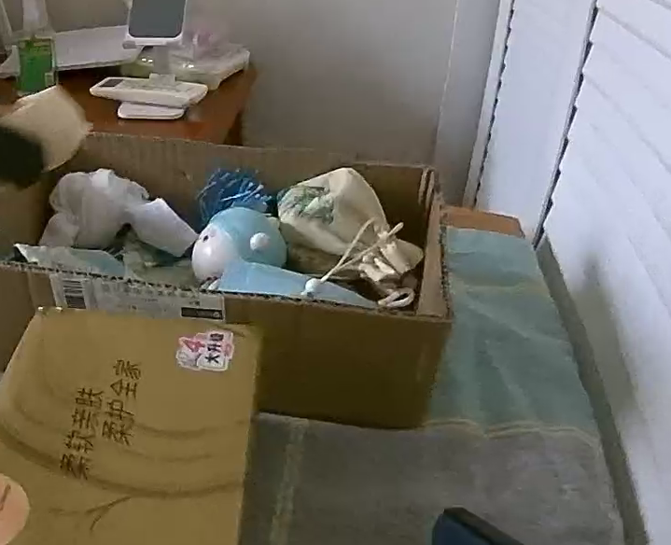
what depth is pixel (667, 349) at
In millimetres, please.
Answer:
It's 307 millimetres away.
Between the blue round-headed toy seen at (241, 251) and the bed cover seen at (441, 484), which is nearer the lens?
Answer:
Going with the bed cover.
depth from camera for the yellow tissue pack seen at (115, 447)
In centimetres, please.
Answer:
Somewhere near 20.8 centimetres.
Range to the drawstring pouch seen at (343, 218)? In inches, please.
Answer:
Depth: 14.0 inches.
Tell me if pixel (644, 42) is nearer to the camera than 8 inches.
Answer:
no
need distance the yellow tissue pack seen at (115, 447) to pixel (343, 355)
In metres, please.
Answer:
About 0.109 metres apart.
